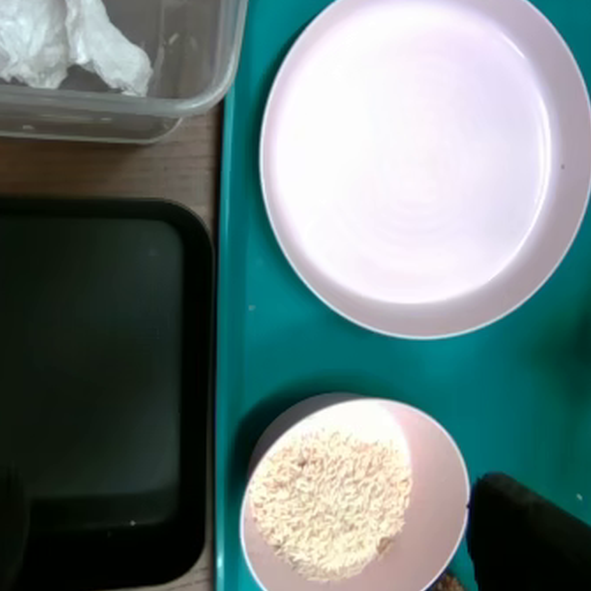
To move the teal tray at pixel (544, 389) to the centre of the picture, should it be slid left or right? Left
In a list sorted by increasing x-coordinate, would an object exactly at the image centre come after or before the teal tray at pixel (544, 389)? Before
